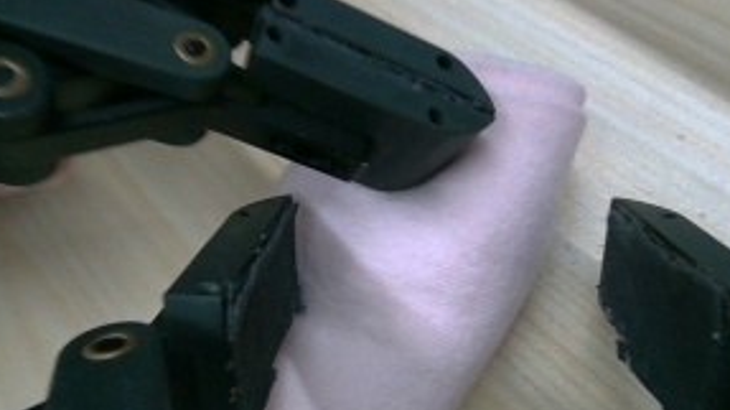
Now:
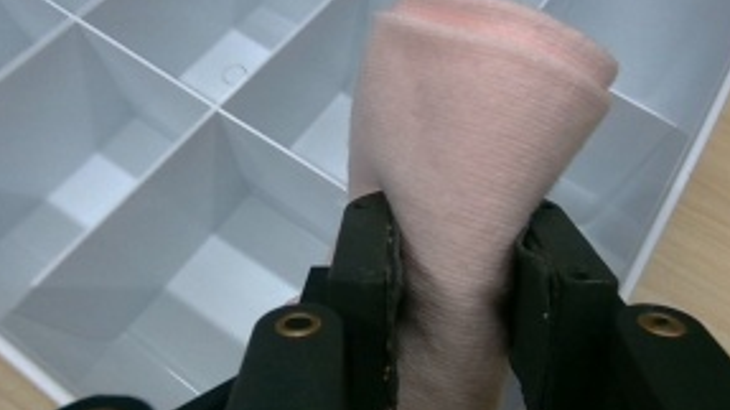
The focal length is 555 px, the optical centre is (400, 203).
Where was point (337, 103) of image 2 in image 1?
out of view
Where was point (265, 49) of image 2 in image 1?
out of view
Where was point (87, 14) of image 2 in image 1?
out of view
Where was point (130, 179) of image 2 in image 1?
out of view
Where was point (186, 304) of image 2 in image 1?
out of view
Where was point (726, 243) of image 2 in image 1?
out of view
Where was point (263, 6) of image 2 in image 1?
out of view
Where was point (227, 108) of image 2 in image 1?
out of view
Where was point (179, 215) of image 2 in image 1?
out of view
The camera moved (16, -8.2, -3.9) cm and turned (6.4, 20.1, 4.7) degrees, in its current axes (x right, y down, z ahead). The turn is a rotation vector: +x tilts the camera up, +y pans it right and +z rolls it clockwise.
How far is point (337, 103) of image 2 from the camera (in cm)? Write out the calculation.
Match in image 1: out of view, so can't triangulate
Depth ≈ 23.8 cm
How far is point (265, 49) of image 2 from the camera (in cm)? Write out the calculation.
Match in image 1: out of view, so can't triangulate
Depth ≈ 24.9 cm
